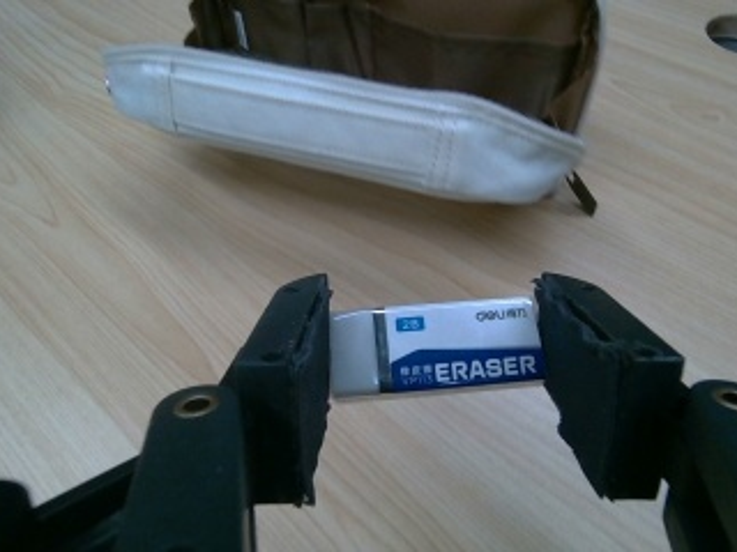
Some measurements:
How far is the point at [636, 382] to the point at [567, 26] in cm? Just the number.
21.1
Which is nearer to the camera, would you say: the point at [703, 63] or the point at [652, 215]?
point at [652, 215]
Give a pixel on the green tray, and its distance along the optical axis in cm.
Not in the image
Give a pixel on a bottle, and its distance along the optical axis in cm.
Bottle not found
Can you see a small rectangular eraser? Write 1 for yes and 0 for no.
1
